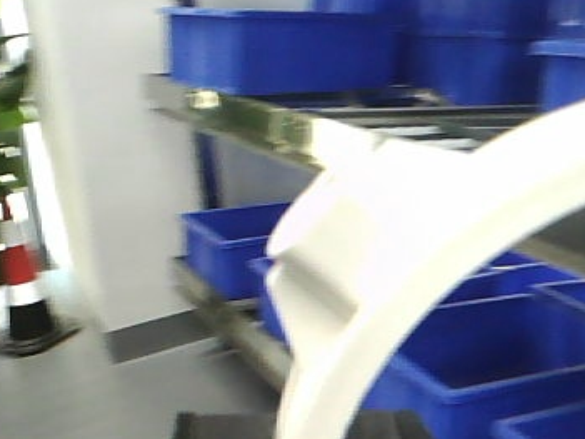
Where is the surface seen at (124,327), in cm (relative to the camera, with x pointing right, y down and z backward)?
(-52.0, 33.6, -254.6)

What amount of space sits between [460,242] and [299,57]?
1732 millimetres

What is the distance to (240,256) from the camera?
2058 millimetres

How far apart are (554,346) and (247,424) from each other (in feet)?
5.472

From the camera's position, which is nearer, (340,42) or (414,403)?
(414,403)

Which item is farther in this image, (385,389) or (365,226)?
(385,389)

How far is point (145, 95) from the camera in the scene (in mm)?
2289

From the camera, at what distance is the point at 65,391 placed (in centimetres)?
274.2

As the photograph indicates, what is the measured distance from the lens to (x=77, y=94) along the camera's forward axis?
228.6cm

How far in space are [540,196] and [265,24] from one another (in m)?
1.680

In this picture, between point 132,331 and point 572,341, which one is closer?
point 572,341

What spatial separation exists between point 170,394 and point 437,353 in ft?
3.850

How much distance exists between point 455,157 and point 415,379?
1.291 m

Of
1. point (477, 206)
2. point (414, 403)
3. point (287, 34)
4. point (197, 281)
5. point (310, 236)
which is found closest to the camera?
point (477, 206)

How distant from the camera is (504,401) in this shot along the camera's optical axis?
1349 millimetres

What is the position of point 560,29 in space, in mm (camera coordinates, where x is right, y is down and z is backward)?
(501, -355, -1565)

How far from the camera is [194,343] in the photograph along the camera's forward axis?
2690 mm

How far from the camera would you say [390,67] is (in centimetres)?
193.0

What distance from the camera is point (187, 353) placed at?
9.054ft

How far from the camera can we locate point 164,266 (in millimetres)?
2521

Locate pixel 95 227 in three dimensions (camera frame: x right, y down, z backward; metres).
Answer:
(-0.571, 0.025, -2.406)

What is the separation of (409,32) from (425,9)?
0.220 feet

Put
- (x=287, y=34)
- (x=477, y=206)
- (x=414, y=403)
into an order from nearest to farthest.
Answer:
(x=477, y=206)
(x=414, y=403)
(x=287, y=34)
